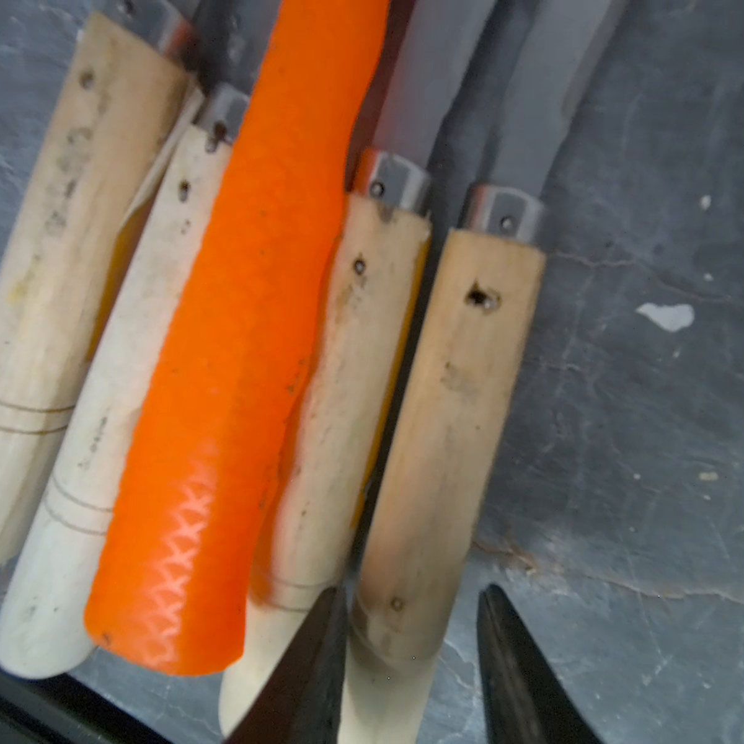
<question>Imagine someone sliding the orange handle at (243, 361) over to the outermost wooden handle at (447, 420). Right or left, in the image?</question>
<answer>right</answer>
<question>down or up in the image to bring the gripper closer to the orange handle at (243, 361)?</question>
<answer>up</answer>
